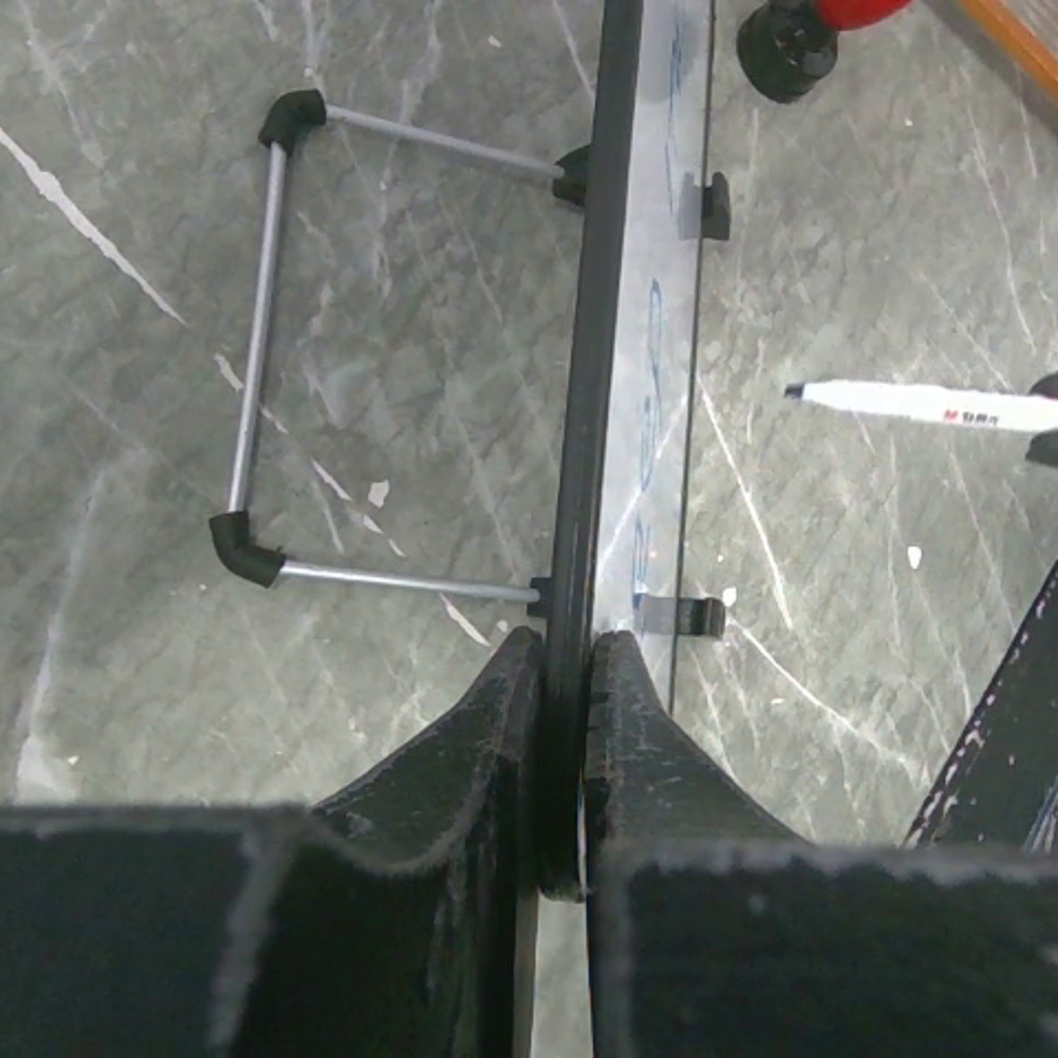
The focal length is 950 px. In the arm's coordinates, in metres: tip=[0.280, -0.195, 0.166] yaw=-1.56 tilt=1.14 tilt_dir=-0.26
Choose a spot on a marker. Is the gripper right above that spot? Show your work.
Marker: at (1021, 413)
Spot straight below the gripper: (324, 673)
Offset right in the picture ~ 0.143 m
Offset up in the picture ~ 0.068 m
Picture right, in the arm's axes = (cos(yaw), sin(yaw)) = (cos(-1.56), sin(-1.56)) = (0.011, -1.000)
Picture up, in the arm's axes = (-sin(yaw), cos(yaw)) = (1.000, 0.011)
Move = offset right * picture right + offset up * picture up = 0.143 * (0.011, -1.000) + 0.068 * (1.000, 0.011) = (0.070, -0.142) m
Goal = tip + move = (0.280, -0.195) + (0.070, -0.142) = (0.350, -0.337) m
Length of the move = sqrt(0.070**2 + (-0.142)**2) = 0.158 m
Lined up (within 0.02 m)? 0.158 >= 0.02, so no
